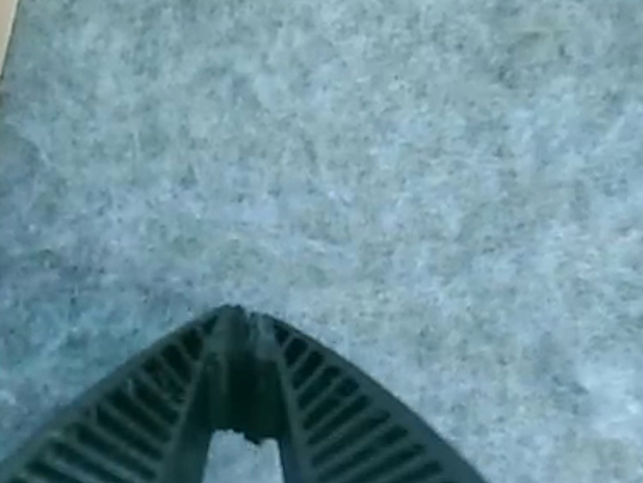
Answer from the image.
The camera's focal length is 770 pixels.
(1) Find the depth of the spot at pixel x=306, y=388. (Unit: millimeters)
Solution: about 108 mm
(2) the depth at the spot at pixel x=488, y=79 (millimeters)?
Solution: about 155 mm
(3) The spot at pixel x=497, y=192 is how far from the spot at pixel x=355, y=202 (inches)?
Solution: about 1.1 in
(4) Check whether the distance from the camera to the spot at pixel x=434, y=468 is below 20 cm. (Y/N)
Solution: Y
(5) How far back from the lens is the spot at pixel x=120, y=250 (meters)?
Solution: about 0.152 m
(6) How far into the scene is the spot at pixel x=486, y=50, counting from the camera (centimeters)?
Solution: about 15.6 cm
